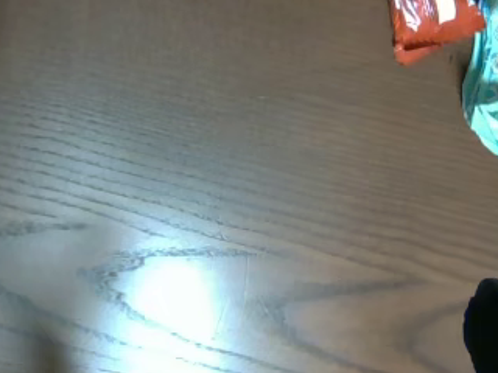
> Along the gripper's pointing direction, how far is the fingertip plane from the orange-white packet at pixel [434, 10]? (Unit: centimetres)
Approx. 20.3 centimetres.
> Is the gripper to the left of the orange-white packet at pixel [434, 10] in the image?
Yes.
